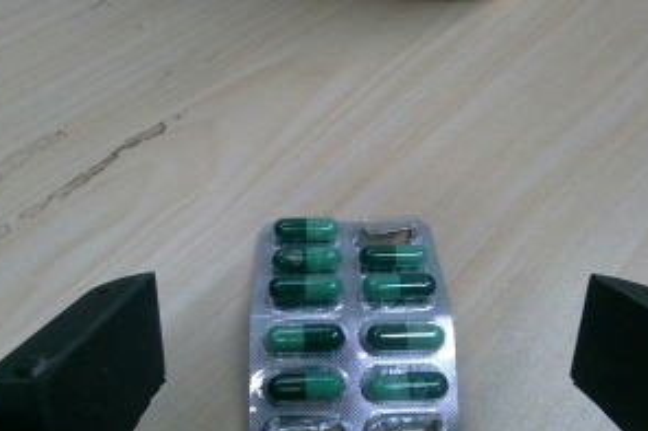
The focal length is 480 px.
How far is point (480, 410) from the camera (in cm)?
13.9
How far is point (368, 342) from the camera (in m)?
0.137
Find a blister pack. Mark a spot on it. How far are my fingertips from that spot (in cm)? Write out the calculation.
Where the fingertips would meet: at (366, 294), depth ≈ 11.4 cm
Blister pack: at (353, 379), depth ≈ 13.5 cm
Ahead = object depth - fingertip depth = 13.5 - 11.4 = 2.1 cm
Right of the fingertips ≈ -0.2 cm
Down from the fingertips ≈ 2.6 cm
Distance = √(ahead² + right² + down²) = √(2.1² + (-0.2)² + 2.6²) = 3.3 cm
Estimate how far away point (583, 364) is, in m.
0.095
